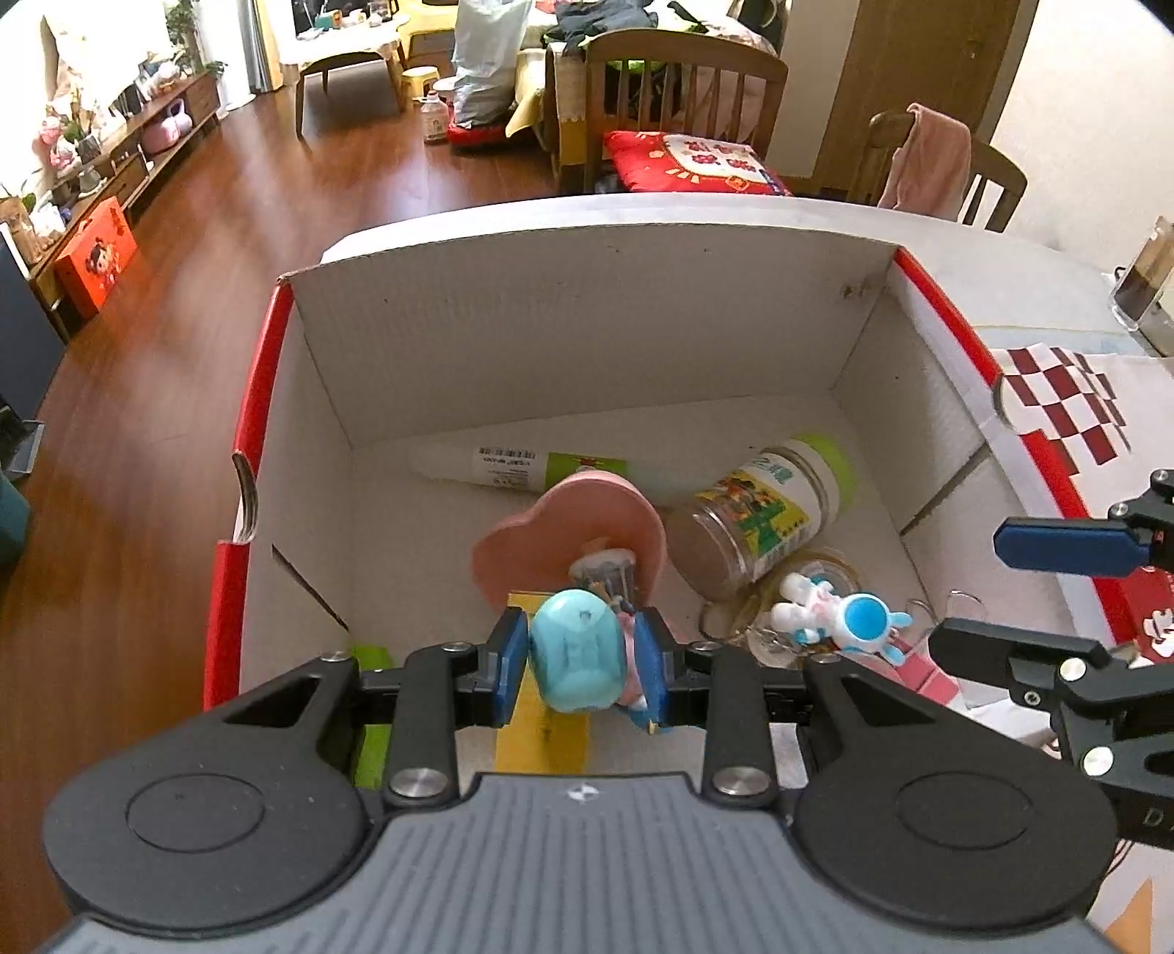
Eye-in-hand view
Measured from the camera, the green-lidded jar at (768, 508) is 20.7 cm away.
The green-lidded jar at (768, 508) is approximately 4.1 cm in width.
